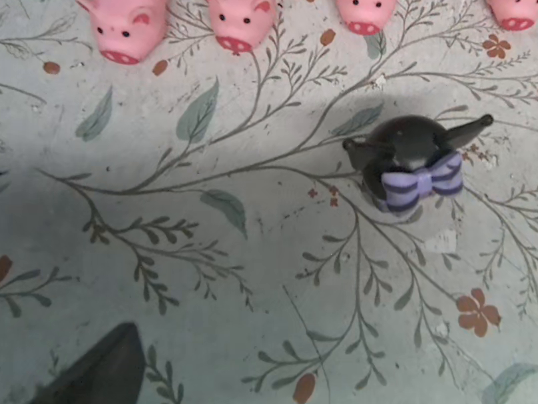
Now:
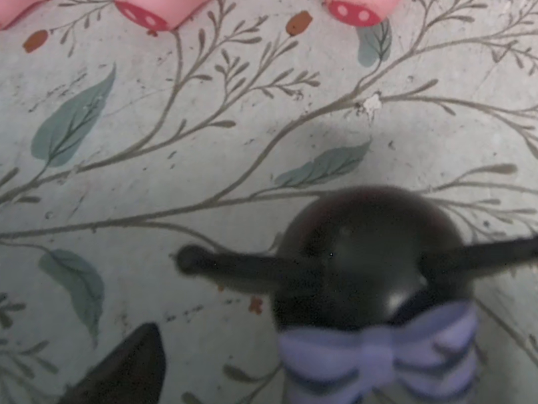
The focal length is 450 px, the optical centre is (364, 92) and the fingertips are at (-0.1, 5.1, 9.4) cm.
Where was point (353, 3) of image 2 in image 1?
[364, 22]
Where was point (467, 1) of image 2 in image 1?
[427, 12]
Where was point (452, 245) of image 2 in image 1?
[447, 131]
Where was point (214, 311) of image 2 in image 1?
[311, 209]
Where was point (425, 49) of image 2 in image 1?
[407, 44]
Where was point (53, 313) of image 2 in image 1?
[216, 225]
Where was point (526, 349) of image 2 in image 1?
[483, 201]
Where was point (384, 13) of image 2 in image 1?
[381, 26]
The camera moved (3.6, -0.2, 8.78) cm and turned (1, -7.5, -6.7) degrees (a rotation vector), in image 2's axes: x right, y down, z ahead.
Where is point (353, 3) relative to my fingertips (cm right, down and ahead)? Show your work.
In image 1: (364, 22)
Lens distortion: small
With the camera's turn undone = (364, 22) rotated by (-1, 7.5, 6.7) degrees = (431, 33)
Parallax in x = 431 - 353 = 78 px
Pixels from centre = 431 - 364 = 67 px
Depth = (focal length * move right - pixels from centre * move ahead) / parallax = (450 * 3.6 - 67 * 8.78) / 78 = (1620 - 588.26) / 78 = 1031.74 / 78 = 13.2 cm
Right of the camera: about -0.3 cm
Down from the camera: about -2.4 cm
From the fingertips = (right, down, depth) - fingertips = (-0.3, -2.4, 13.2) - (-0.1, 5.1, 9.4) = (-0.2, -7.5, 3.8) cm
Between the fingers? no
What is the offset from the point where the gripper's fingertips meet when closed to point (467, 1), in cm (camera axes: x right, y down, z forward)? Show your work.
In image 1: (427, 12)
Lens distortion: small
With the camera's turn undone = (427, 12) rotated by (-1, 7.5, 6.7) degrees = (497, 29)
Parallax in x = 497 - 467 = 30 px
Pixels from centre = 497 - 364 = 133 px
Depth = (focal length * move right - pixels from centre * move ahead) / parallax = (450 * 3.6 - 133 * 8.78) / 30 = (1620 - 1167.74) / 30 = 452.26 / 30 = 15.1 cm
Right of the camera: about 3.5 cm
Down from the camera: about -2.8 cm
From the fingertips = (right, down, depth) - fingertips = (3.5, -2.8, 15.1) - (-0.1, 5.1, 9.4) = (3.6, -7.9, 5.7) cm
Between the fingers? no
